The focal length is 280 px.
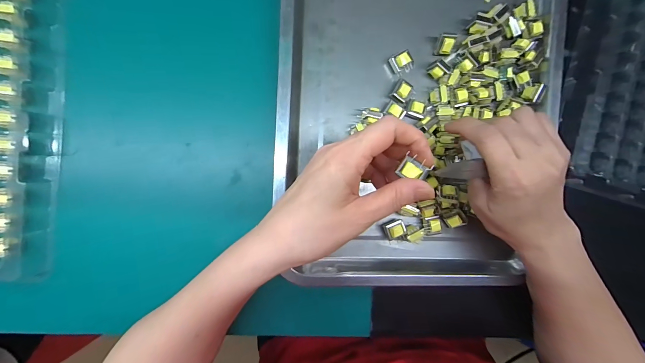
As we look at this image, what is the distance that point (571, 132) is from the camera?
0.958 feet

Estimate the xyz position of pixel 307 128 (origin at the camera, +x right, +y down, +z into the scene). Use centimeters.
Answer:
(-1.5, -5.3, 27.9)

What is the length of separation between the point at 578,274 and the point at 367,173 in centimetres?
19.9

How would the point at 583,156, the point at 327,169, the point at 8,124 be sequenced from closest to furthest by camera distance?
the point at 327,169 < the point at 8,124 < the point at 583,156

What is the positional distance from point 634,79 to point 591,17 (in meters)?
0.081

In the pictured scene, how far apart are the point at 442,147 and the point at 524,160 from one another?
8.8 centimetres

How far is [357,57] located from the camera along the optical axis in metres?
0.289

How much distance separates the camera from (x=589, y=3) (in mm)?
304

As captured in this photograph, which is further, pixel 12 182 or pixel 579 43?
pixel 579 43

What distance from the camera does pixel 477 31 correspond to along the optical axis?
28.5 centimetres

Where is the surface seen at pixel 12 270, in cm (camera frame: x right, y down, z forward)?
(-26.4, 7.6, 23.8)

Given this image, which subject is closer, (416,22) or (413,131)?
(413,131)

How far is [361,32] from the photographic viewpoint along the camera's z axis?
289 millimetres

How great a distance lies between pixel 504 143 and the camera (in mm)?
206

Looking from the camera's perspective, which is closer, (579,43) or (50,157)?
(50,157)

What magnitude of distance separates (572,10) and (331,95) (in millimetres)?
285

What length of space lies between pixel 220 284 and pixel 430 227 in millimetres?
207

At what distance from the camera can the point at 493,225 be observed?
239mm

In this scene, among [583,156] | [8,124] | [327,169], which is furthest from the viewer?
[583,156]

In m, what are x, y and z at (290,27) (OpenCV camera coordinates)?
(-0.030, -0.141, 0.255)

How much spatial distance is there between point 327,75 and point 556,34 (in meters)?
0.238

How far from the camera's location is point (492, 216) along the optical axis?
9.05 inches

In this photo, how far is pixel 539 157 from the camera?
0.666ft
